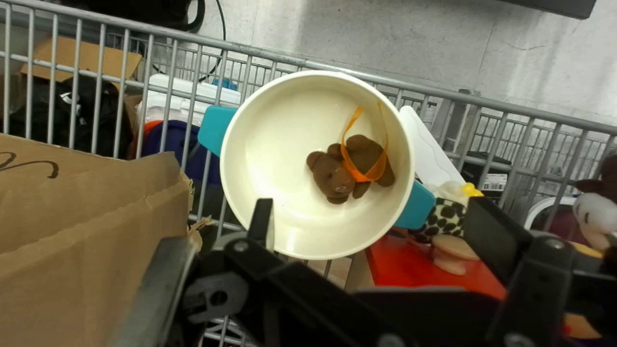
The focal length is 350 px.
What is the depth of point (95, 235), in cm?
20.6
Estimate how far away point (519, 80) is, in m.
0.934
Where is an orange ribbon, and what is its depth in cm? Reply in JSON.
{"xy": [373, 174], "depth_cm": 25.6}
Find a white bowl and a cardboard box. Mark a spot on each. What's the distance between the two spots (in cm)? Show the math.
White bowl: pixel (292, 117), depth ≈ 26.1 cm
Cardboard box: pixel (93, 207), depth ≈ 20.6 cm
Gap in the image plane ≈ 12.9 cm
Depth gap = 26.1 - 20.6 = 5.5 cm
Distance = sqrt(gap in the image plane^2 + depth gap^2) = sqrt(12.9^2 + 5.5^2) = 14.0 cm
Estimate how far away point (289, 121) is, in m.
0.263
